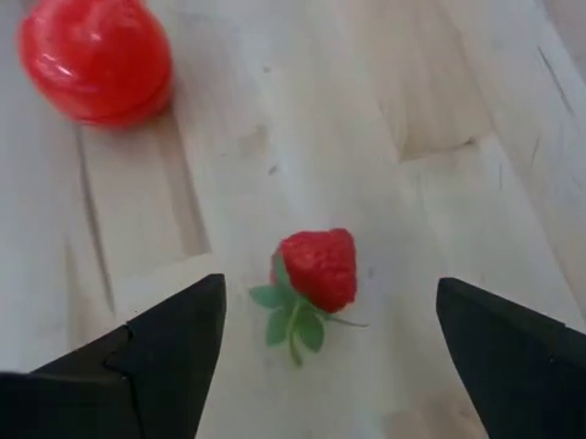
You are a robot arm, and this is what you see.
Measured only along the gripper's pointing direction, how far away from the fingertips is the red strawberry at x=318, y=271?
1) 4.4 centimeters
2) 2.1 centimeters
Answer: 2
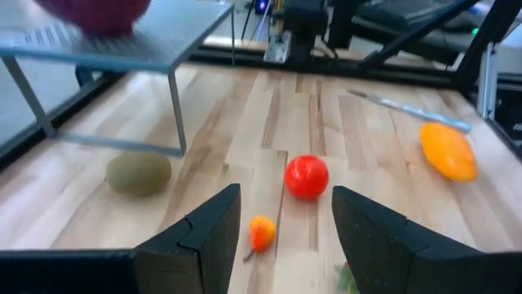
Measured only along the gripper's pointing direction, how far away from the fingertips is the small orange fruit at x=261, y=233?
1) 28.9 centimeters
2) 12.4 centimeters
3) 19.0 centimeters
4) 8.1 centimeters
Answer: 2
